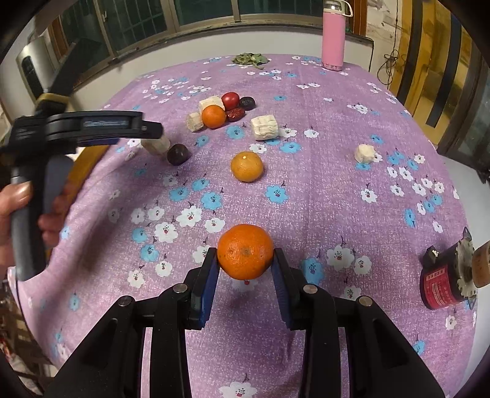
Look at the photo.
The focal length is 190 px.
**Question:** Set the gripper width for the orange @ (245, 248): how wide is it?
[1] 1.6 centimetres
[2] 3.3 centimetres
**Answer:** 2

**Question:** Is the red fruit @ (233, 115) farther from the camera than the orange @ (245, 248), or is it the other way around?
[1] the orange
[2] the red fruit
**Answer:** 2

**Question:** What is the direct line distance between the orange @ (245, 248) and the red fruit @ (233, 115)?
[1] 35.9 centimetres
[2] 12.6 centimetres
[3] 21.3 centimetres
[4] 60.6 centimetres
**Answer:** 3

